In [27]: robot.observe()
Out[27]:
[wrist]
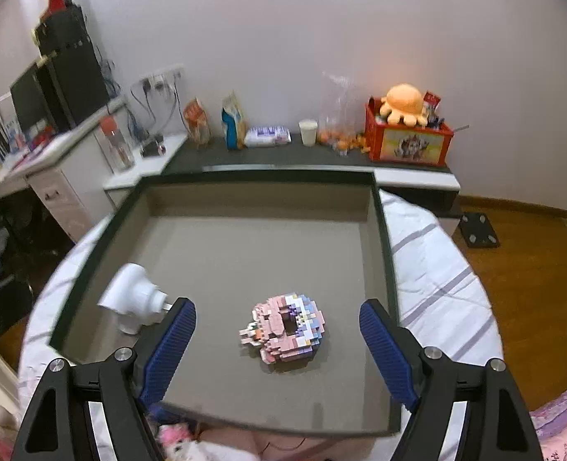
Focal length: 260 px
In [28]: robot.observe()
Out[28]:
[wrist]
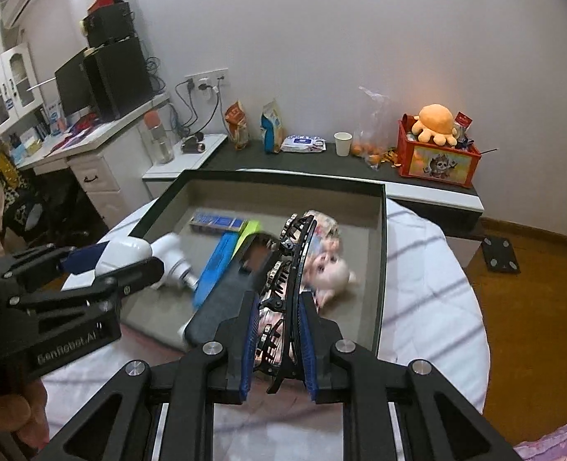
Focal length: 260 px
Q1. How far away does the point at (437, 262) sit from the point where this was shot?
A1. ~25.8 centimeters

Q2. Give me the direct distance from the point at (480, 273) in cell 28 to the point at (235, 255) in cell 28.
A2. ~126.9 centimeters

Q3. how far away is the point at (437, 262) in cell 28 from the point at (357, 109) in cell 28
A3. ~91.7 centimeters

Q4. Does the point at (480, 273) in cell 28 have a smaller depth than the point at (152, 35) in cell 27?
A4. no

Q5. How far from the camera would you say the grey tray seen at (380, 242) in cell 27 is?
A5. ~20.5 centimeters

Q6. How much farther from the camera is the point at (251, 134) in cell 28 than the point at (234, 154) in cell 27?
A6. 20.1 centimeters

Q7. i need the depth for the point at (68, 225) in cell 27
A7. ~88.5 centimeters

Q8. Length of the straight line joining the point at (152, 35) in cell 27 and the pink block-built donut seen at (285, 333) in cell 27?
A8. ~122.2 centimeters

